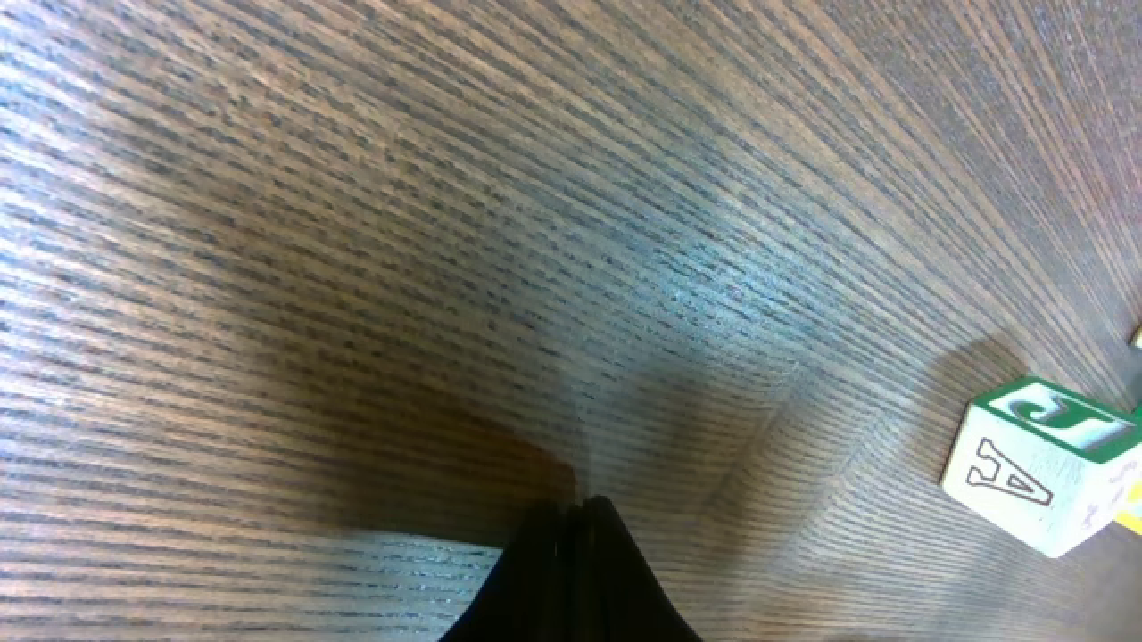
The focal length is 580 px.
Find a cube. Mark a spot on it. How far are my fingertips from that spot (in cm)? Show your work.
Where the fingertips would meet: pixel (568, 527), depth ≈ 9.5 cm
Cube: pixel (1044, 462), depth ≈ 13.9 cm
Ahead = object depth - fingertip depth = 13.9 - 9.5 = 4.4 cm
Right of the fingertips ≈ 11.6 cm
Down from the fingertips ≈ 0.0 cm
Total distance = √(ahead² + right² + down²) = √(4.4² + 11.6² + 0.0²) = 12.4 cm
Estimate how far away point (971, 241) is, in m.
0.124
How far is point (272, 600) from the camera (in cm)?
7.9
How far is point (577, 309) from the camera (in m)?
0.083
